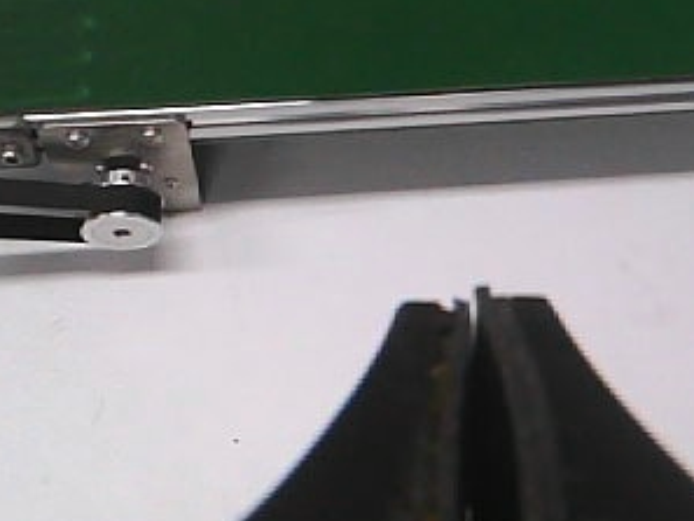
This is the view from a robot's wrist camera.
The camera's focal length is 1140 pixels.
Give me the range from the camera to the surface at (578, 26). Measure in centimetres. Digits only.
40.5
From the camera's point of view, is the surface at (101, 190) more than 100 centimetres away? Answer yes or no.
no
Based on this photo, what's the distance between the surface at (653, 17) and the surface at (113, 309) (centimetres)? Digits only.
22.7
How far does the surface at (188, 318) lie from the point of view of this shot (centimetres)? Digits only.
43.9
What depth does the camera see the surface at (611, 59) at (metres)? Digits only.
0.398
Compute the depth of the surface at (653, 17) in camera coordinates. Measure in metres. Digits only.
0.405
